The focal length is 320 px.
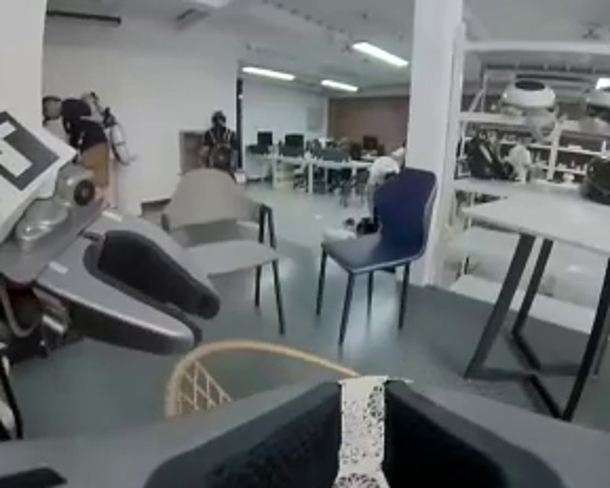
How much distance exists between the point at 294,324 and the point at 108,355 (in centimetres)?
91.9

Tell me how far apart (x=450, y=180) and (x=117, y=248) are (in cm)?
189.5

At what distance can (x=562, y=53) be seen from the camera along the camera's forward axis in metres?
1.157

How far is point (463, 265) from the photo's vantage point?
2465 millimetres

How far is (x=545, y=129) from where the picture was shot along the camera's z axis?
126.6cm

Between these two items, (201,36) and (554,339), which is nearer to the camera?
(554,339)

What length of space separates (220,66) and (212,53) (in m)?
0.224

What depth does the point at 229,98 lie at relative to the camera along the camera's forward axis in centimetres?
457.6

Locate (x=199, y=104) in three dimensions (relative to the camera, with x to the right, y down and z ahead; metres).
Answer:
(-1.556, -1.964, 4.289)

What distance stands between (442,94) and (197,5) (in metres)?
2.753

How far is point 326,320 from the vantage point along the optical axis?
1.687 m

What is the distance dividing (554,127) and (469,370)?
1.268 meters

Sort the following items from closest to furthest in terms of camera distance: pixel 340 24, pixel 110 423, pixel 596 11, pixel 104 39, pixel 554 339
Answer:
1. pixel 110 423
2. pixel 554 339
3. pixel 596 11
4. pixel 104 39
5. pixel 340 24

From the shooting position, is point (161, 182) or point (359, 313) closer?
point (359, 313)

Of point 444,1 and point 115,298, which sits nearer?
point 115,298

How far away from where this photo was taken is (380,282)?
2.084m

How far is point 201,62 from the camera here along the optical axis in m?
4.083

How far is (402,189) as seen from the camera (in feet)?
4.942

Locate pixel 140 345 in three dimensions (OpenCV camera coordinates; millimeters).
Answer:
(-92, 56, 168)

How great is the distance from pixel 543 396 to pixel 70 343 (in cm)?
215.6

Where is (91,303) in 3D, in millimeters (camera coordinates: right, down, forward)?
(-116, 32, 160)

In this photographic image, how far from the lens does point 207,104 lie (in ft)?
14.370

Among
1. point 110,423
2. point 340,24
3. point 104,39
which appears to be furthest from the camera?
point 340,24
